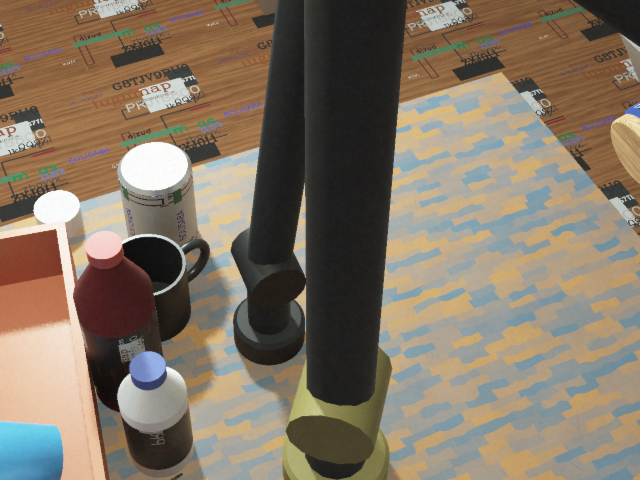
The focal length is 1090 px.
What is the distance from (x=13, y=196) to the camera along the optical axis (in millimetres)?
2036

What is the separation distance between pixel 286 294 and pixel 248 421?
13.2 centimetres

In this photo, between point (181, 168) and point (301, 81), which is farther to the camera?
point (181, 168)

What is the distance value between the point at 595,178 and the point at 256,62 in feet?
2.421

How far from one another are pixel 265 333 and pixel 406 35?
1437 millimetres

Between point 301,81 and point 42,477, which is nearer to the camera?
point 301,81

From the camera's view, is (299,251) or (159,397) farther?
(299,251)

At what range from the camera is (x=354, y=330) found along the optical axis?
0.783m

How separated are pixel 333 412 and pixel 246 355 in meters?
0.226

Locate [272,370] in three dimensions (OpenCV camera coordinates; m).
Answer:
(-0.047, 0.128, 1.067)

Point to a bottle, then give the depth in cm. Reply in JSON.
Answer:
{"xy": [114, 314], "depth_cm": 91.7}

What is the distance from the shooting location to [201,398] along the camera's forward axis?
1044 millimetres

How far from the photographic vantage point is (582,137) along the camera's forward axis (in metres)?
2.175

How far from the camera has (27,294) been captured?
1114 millimetres

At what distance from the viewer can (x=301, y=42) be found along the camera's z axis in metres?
0.786

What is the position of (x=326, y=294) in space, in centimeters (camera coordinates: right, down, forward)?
(0.4, 3.8, 75.3)

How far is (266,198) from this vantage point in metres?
0.911

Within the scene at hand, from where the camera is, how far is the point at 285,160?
0.874m
